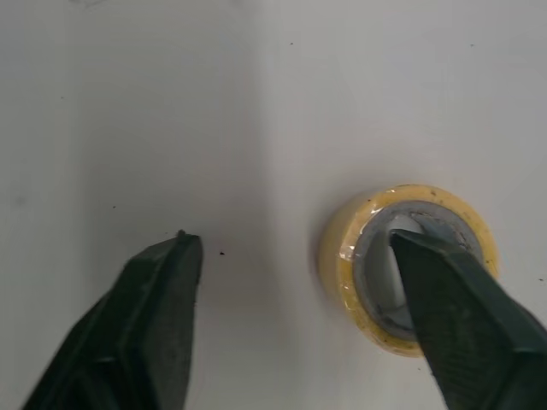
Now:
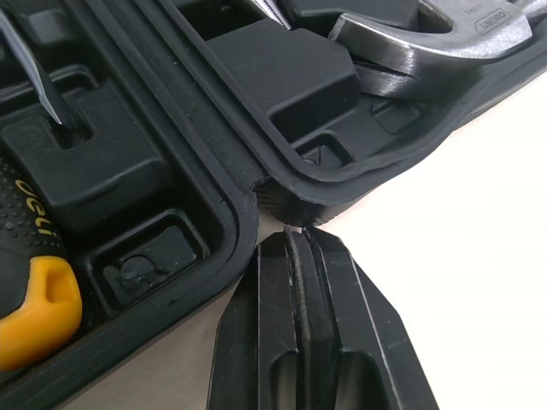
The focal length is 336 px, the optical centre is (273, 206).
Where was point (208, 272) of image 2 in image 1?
moved
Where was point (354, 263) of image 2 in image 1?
moved
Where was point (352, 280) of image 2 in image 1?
on the gripper
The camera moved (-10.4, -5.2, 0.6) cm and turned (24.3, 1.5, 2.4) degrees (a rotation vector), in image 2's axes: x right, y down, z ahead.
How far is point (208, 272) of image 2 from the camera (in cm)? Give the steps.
Match in image 1: it moved, so can't triangulate
Depth by eye ≈ 7.0 cm
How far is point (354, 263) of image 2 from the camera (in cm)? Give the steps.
Match in image 1: it moved, so can't triangulate
Depth by eye ≈ 7.5 cm
